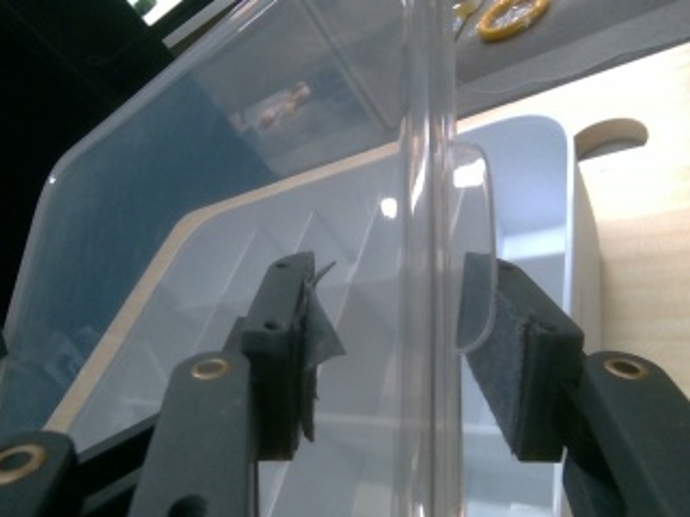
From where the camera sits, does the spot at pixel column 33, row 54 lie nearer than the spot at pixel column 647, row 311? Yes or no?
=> no
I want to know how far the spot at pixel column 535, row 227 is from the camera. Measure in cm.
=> 28.7
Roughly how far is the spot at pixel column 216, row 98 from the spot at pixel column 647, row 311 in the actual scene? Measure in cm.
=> 23.1
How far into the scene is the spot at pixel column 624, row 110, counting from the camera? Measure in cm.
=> 31.4
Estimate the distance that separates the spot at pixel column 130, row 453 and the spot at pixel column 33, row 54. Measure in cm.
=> 172.7
